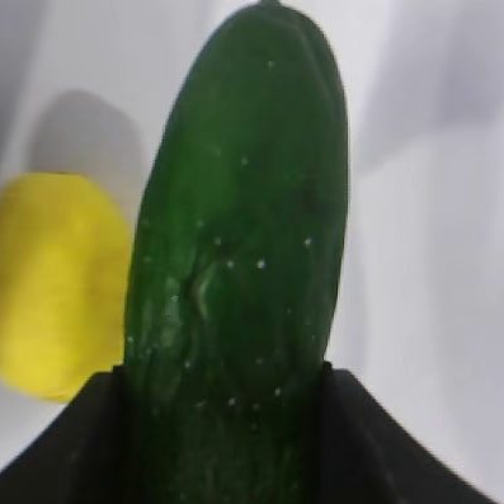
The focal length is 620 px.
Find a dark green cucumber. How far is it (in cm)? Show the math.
Position in the image: (241, 229)
Endpoints: (127, 300), (332, 316)
Size in pixels = √((332 − 127)² + (316 − 300)²) = 206 px
Real size ≈ 3.6 cm
Distance = focal length × real size ÷ size in pixels = 620 × 3.6 ÷ 206 = 10.8 cm
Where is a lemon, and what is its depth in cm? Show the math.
Position in the image: (52, 260)
Endpoints: (41, 398), (59, 174)
Size in pixels = √((59 − 41)² + (398 − 174)²) = 225 px
Real size ≈ 7.4 cm
Distance = focal length × real size ÷ size in pixels = 620 × 7.4 ÷ 225 = 20.4 cm
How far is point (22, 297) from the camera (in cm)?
19.8
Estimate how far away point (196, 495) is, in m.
0.100
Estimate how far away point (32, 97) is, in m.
0.211
